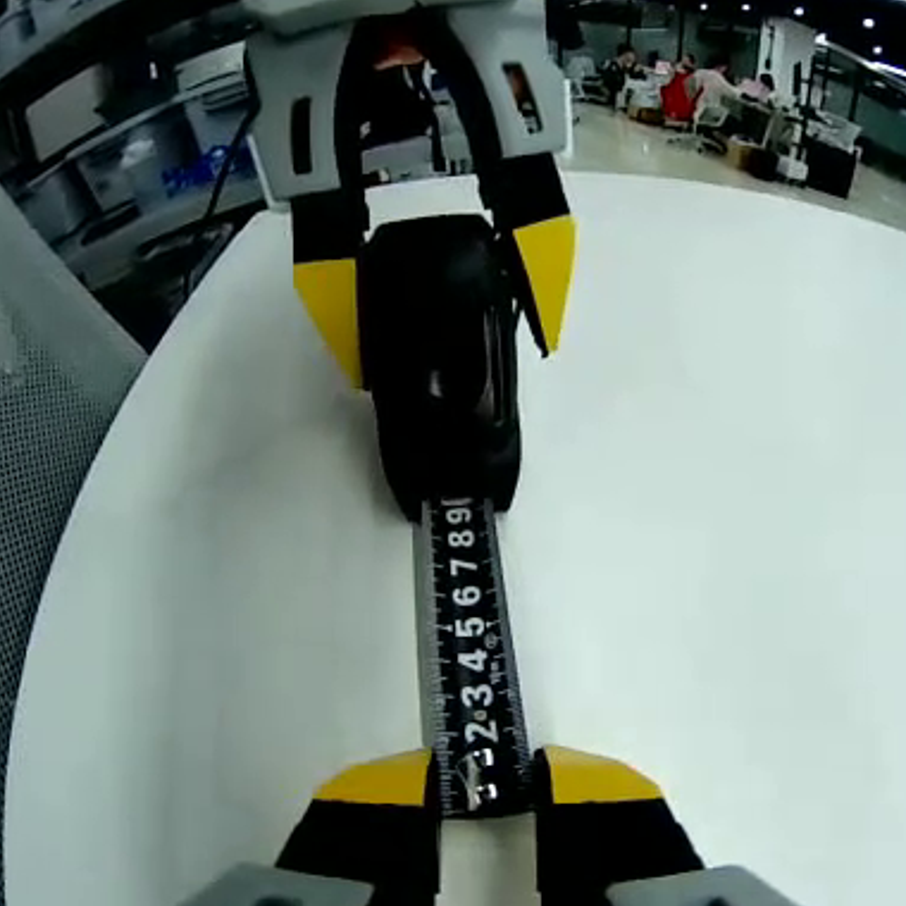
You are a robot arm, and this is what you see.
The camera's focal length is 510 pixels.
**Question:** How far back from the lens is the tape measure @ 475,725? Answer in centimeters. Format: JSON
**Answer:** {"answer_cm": 12.1}

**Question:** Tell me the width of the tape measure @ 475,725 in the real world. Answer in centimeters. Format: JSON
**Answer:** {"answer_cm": 2.5}

